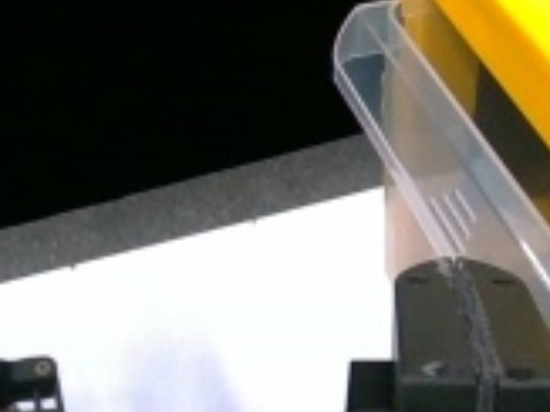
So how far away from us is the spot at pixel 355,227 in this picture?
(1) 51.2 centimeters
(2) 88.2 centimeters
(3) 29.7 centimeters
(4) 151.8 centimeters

1

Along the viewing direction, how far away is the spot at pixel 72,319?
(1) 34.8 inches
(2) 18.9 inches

2

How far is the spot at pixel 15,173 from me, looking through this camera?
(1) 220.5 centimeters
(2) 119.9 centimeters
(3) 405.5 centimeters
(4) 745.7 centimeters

2

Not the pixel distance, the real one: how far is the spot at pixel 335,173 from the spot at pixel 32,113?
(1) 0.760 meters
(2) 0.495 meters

2

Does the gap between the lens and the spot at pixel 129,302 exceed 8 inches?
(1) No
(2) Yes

2

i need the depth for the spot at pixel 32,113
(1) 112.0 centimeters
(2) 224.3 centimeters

1

